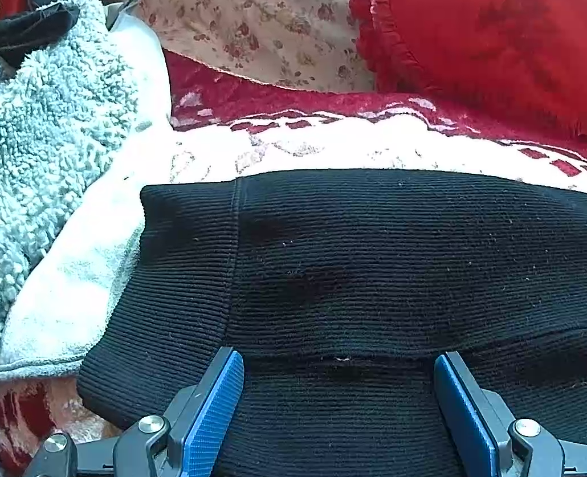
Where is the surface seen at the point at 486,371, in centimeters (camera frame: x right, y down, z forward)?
(6.6, 4.5, 10.2)

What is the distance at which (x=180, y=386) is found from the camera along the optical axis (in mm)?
114

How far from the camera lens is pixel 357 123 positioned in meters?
0.279

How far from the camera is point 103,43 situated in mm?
310

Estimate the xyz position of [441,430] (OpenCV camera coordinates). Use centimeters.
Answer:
(4.5, 5.9, 9.0)

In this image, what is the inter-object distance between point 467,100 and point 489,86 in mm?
35

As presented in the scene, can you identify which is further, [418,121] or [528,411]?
[418,121]

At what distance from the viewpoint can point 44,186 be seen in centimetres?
19.9

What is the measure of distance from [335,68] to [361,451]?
20.07 inches

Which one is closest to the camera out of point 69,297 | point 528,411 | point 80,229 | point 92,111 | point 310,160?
point 528,411

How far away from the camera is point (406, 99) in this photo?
0.316 meters

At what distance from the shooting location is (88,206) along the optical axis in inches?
8.08

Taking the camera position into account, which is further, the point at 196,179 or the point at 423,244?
the point at 196,179

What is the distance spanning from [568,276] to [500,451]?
94 millimetres

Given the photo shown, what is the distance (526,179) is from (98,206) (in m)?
0.284

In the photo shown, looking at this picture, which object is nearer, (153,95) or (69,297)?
(69,297)

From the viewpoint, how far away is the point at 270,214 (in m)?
0.144

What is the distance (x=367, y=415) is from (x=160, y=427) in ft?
0.211

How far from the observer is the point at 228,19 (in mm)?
518

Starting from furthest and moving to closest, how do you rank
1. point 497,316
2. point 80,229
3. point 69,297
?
point 80,229 → point 69,297 → point 497,316

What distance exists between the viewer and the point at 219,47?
0.526m

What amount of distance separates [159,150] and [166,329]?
17.2cm

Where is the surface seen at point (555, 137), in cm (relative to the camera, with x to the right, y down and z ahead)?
(27.2, -11.7, 28.8)
